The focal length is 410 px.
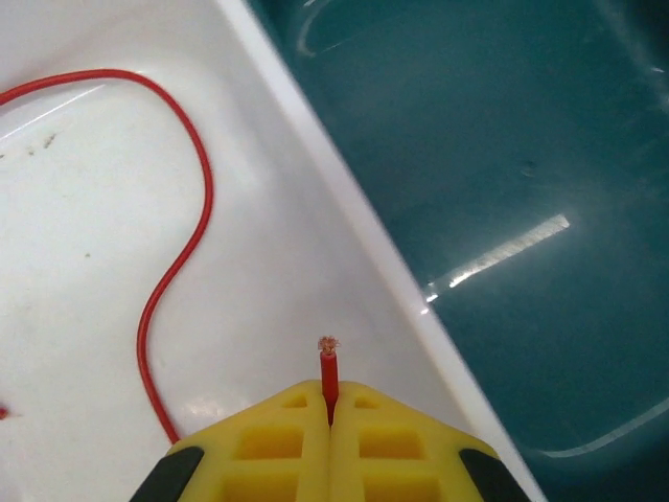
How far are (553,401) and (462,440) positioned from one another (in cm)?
11.0

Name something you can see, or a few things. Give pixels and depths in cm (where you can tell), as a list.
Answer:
- teal bin (502, 157): 16.3 cm
- white bin (293, 261): 15.2 cm
- red strand (188, 251)

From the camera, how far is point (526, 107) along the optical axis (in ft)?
0.543

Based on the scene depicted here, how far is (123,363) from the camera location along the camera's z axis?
0.487 ft

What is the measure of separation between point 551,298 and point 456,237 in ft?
0.142

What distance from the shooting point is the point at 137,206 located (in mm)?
154

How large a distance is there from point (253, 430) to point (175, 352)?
0.089 m

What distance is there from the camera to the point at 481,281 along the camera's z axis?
15.7 cm

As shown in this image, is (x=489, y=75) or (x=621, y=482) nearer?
(x=621, y=482)

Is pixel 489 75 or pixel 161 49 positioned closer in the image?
pixel 161 49

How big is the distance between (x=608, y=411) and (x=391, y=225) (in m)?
0.108

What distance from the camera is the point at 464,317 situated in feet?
0.508

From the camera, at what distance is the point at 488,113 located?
16.5cm

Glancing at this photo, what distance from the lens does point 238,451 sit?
66 mm

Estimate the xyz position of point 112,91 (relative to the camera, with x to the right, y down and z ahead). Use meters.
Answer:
(-0.082, -0.062, 0.156)

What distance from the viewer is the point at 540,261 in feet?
0.520

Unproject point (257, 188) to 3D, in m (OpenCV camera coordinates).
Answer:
(-0.026, -0.025, 0.154)
